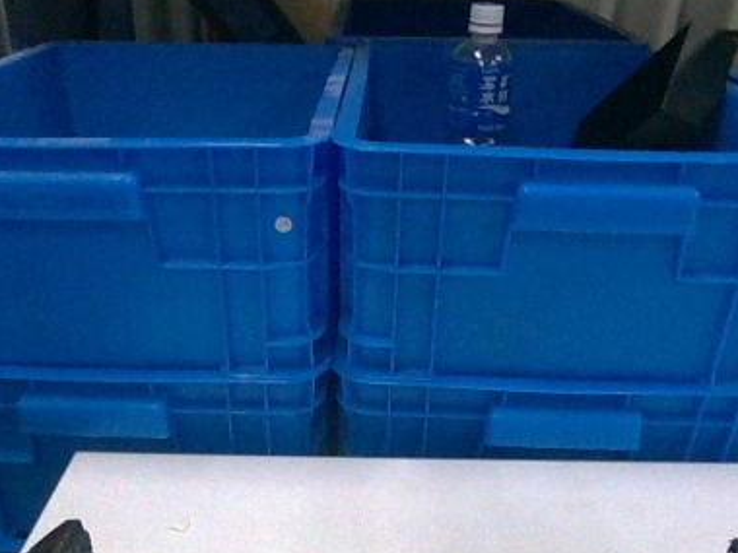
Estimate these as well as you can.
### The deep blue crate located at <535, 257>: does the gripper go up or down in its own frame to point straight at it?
Down.

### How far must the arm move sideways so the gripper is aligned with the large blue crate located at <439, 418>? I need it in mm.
51 millimeters to the right.

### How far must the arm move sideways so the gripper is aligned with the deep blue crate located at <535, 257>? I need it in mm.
102 millimeters to the right.

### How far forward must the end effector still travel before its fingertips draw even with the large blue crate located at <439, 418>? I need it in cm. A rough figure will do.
~37 centimeters.

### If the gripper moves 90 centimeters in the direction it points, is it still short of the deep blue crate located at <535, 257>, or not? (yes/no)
No.

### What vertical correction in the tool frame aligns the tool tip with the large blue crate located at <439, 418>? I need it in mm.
231 millimeters down.

